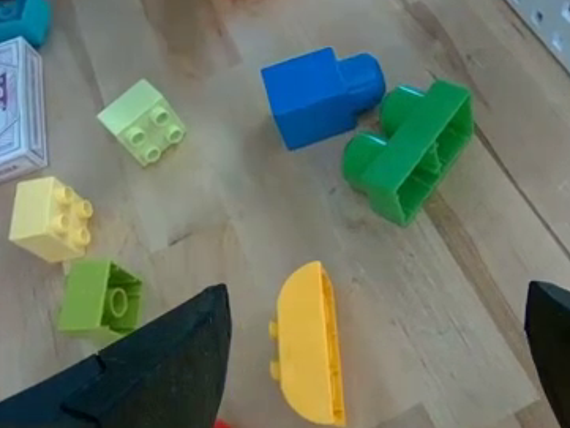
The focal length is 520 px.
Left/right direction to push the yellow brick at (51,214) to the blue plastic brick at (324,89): right.
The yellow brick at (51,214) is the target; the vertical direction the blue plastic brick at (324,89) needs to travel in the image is down.
